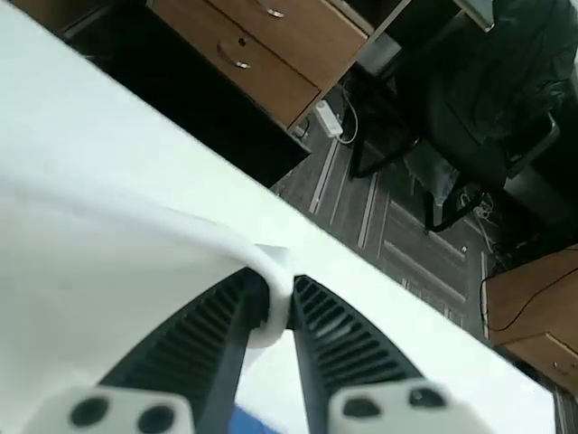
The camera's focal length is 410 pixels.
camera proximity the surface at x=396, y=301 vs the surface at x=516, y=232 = surface at x=396, y=301
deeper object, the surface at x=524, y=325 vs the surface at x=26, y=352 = surface at x=524, y=325
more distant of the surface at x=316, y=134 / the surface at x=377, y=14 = surface at x=316, y=134
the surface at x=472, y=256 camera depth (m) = 1.84
